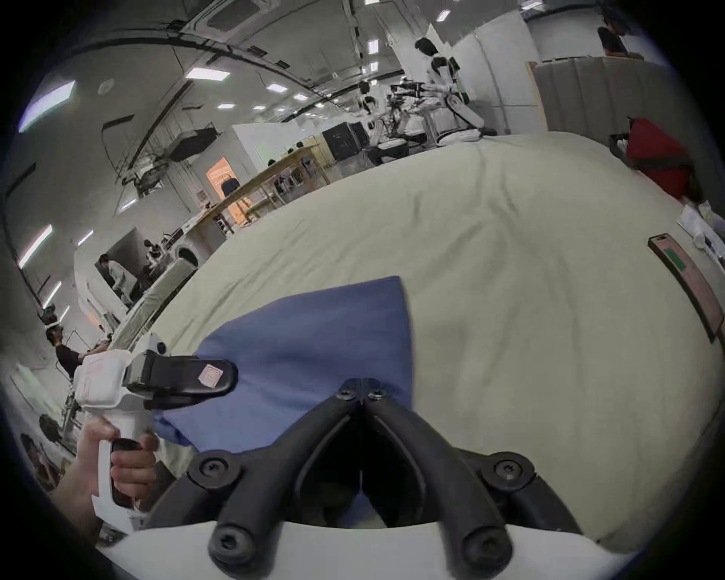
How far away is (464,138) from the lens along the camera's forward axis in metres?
1.700

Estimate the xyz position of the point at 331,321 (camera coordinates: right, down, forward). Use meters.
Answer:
(-0.031, 0.031, 0.214)

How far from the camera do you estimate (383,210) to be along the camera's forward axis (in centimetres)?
41.1

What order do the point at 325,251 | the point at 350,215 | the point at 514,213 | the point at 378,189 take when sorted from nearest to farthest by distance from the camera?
the point at 514,213
the point at 325,251
the point at 350,215
the point at 378,189

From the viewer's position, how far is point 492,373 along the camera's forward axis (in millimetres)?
126

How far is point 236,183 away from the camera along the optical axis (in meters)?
2.154

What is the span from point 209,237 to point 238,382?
2.891 metres

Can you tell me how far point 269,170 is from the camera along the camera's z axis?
1576mm

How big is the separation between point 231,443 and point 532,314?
27.4 centimetres

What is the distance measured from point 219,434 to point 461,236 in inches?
13.41

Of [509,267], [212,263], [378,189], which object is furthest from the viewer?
[212,263]

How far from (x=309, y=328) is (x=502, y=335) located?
0.590 feet

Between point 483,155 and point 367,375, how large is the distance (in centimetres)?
68.9

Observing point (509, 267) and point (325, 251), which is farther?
point (325, 251)

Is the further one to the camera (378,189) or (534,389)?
(378,189)

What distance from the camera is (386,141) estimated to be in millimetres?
3133

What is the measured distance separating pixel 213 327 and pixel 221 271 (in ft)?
1.279

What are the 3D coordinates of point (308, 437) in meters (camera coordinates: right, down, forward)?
(-0.020, 0.055, 0.066)

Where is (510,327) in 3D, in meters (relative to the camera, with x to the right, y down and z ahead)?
(0.117, 0.029, 0.142)

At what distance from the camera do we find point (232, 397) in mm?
183

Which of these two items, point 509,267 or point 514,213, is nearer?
point 509,267

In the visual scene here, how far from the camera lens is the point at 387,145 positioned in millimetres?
3029

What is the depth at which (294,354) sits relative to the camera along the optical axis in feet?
0.650
